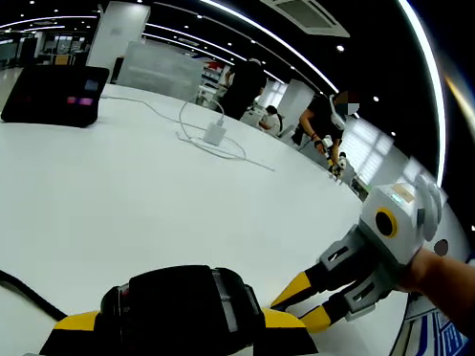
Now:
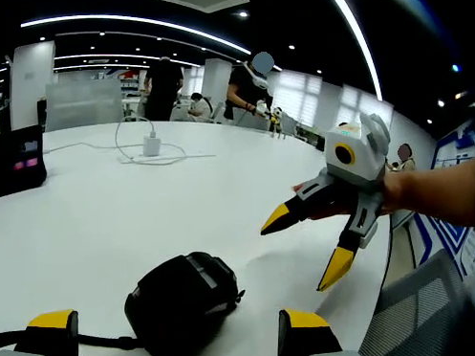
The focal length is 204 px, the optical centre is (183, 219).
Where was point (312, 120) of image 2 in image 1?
[370, 178]
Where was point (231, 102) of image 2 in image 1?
[302, 128]
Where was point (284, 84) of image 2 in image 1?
[356, 132]
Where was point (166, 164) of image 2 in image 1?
[223, 157]
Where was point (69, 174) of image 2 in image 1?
[119, 128]
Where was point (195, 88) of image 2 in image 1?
[272, 101]
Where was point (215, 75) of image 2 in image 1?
[295, 97]
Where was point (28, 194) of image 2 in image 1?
[69, 131]
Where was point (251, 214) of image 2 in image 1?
[290, 246]
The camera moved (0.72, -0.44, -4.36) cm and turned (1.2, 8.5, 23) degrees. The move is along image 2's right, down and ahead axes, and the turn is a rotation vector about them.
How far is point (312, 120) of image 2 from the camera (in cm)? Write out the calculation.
Same point in image 1: (370, 178)
Lens distortion: too large to triangulate
Estimated depth ≈ 406.0 cm
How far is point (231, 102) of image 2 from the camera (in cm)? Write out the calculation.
Same point in image 1: (302, 128)
Lens distortion: too large to triangulate
Estimated depth ≈ 141.6 cm
